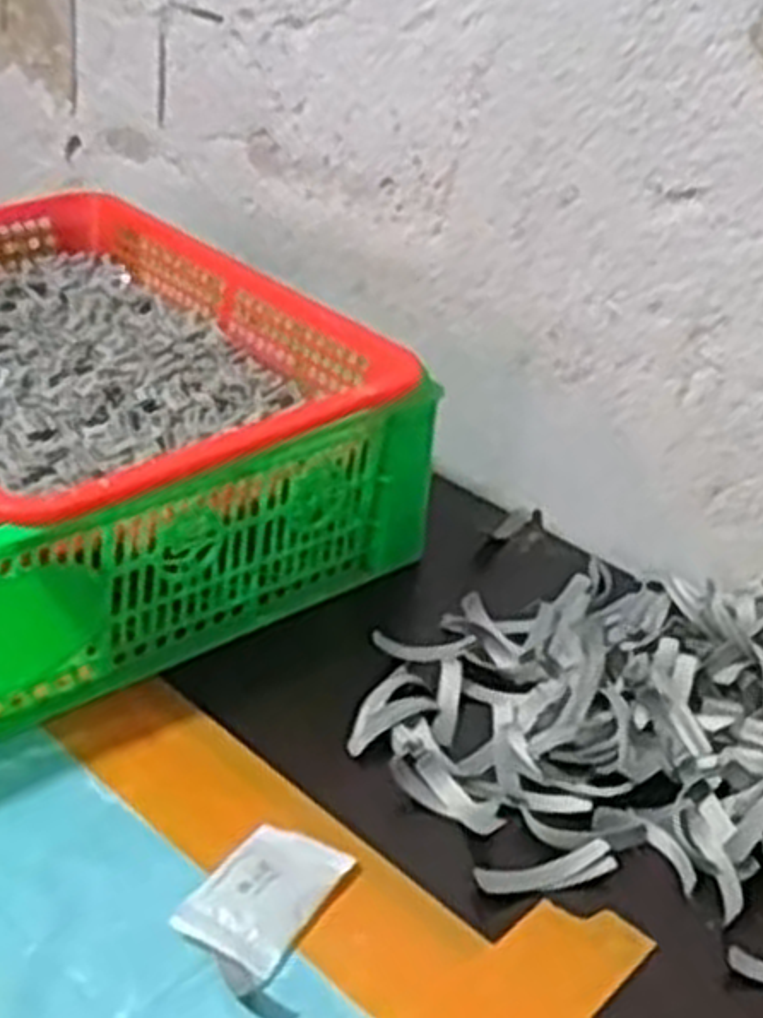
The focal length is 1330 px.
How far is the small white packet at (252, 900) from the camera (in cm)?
47.9
